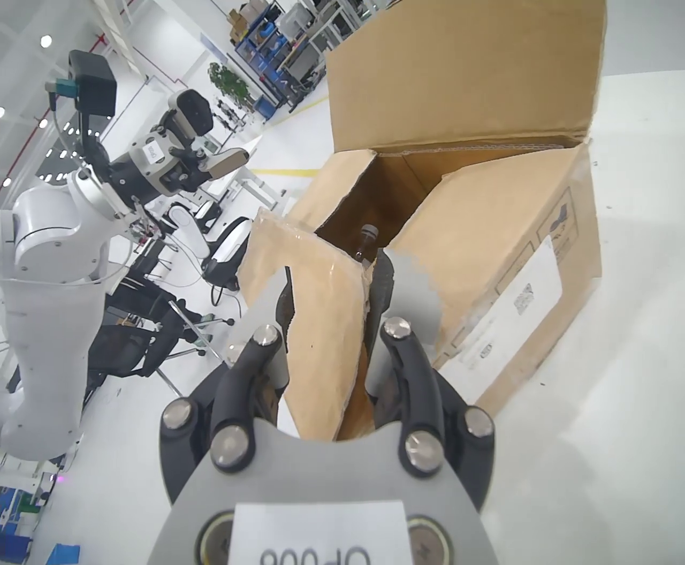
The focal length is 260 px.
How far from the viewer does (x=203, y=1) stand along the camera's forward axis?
4325 mm

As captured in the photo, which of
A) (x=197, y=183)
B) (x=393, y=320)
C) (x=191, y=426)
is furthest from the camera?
(x=197, y=183)

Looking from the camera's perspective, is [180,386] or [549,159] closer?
[549,159]

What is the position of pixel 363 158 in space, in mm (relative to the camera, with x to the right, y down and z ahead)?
(36, -129, 279)

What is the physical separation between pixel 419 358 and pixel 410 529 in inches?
1.54

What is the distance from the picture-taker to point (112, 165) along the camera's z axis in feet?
0.890

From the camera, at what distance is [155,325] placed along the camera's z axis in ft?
6.287

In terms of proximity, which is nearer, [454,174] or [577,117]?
[577,117]

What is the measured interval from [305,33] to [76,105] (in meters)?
5.501

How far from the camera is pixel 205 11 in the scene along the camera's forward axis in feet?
14.415

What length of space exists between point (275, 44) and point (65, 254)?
19.730 ft

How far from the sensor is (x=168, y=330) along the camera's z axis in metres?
1.838

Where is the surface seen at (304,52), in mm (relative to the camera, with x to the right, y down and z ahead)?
(-449, -3952, 4305)

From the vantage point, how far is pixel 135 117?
212.31 inches

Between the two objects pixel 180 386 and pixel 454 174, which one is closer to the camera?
pixel 454 174

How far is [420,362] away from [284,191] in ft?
9.654

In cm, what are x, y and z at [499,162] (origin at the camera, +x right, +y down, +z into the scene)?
(11.8, -7.9, 17.0)

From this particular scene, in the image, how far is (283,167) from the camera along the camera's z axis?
3.285m

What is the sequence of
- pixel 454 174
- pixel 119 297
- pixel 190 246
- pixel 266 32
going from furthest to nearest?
pixel 266 32
pixel 190 246
pixel 119 297
pixel 454 174

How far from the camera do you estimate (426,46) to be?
187mm

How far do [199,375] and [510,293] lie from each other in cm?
246.8

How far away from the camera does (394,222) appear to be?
387mm

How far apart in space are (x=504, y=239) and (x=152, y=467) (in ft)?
9.589
